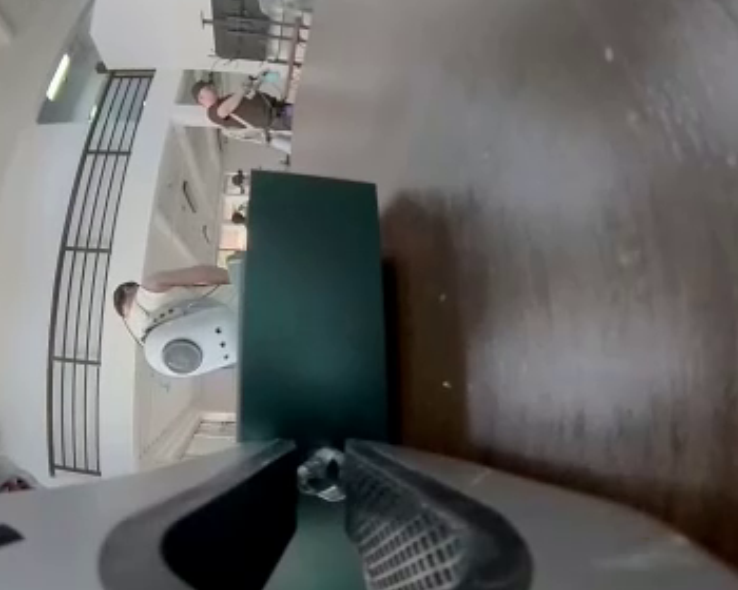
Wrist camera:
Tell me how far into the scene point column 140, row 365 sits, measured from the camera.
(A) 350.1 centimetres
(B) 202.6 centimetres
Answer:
A
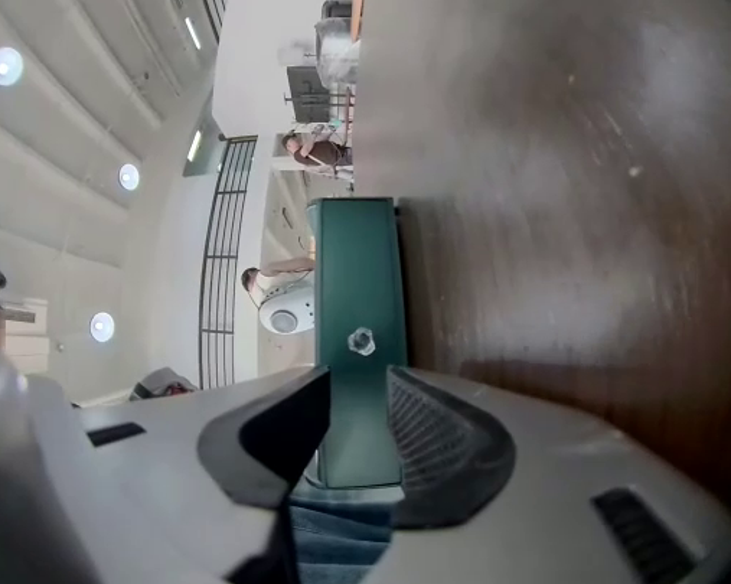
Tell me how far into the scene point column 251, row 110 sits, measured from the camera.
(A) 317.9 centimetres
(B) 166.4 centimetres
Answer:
A
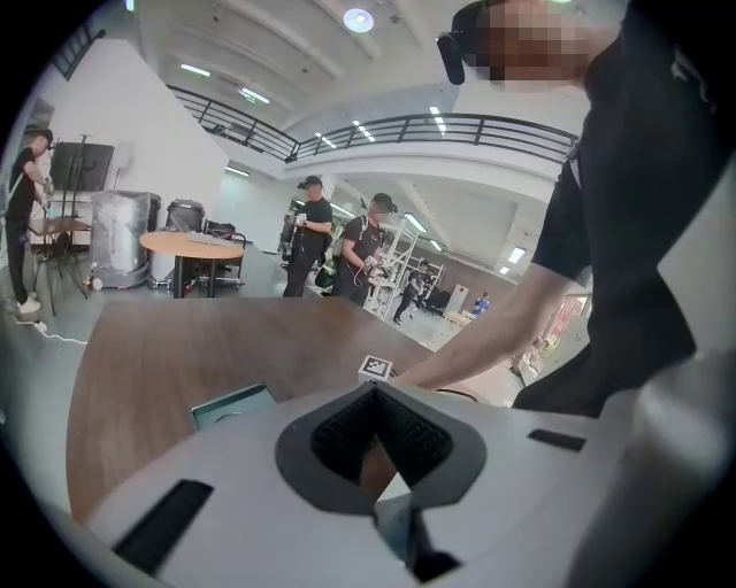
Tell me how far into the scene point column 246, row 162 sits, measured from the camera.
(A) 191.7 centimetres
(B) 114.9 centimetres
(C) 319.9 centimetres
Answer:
C
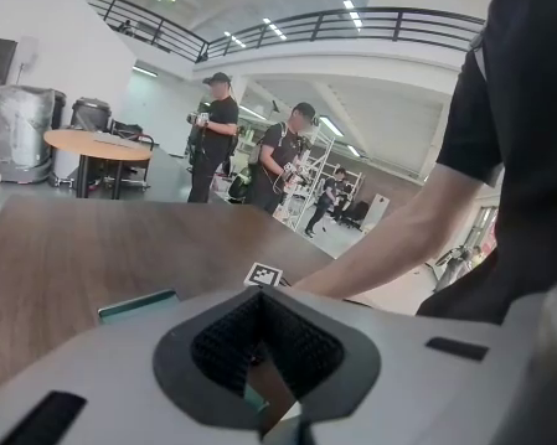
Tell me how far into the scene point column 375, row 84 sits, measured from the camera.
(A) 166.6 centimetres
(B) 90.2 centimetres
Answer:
A
